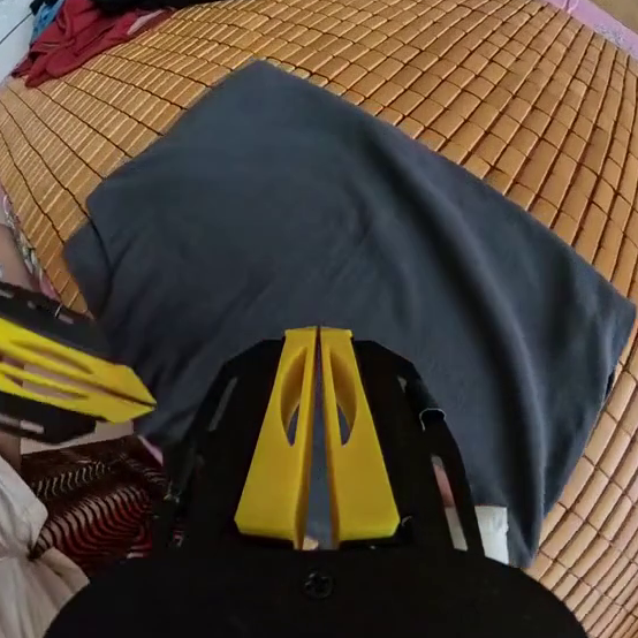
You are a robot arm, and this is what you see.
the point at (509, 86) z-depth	0.244 m
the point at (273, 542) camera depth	0.054 m
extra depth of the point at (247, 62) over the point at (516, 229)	0.081 m
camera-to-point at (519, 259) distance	0.200 m
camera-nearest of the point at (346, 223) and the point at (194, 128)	the point at (346, 223)
